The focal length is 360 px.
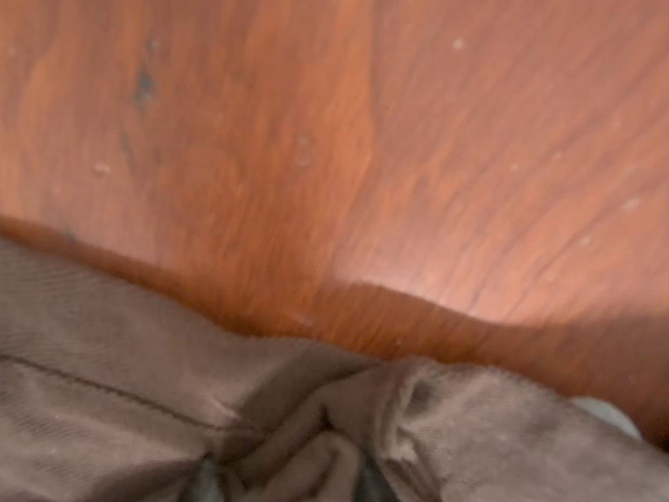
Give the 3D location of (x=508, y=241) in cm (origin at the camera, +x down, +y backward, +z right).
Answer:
(-0.2, -8.3, 3.6)

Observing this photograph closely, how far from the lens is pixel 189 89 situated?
60 mm

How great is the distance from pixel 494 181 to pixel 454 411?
1.92 inches

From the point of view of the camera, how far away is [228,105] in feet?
0.203

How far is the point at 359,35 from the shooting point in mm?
61

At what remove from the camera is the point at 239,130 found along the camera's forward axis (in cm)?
6.4

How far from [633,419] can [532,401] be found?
0.047 m

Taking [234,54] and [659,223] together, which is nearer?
[234,54]

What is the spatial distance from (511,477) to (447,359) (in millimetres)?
31

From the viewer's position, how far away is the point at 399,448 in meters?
0.085

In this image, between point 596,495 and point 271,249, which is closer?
point 271,249

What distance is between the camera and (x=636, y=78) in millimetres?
72

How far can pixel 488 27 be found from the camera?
0.212ft

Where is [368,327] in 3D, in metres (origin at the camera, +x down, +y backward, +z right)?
(0.017, -0.086, 0.007)

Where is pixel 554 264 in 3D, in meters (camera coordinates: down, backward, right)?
(0.003, -0.087, 0.048)

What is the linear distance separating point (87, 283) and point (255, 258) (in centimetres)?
3.4

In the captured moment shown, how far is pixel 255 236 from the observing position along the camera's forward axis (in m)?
0.073

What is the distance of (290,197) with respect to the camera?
0.231ft

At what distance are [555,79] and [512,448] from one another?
0.251 feet

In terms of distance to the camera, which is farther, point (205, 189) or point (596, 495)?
point (596, 495)
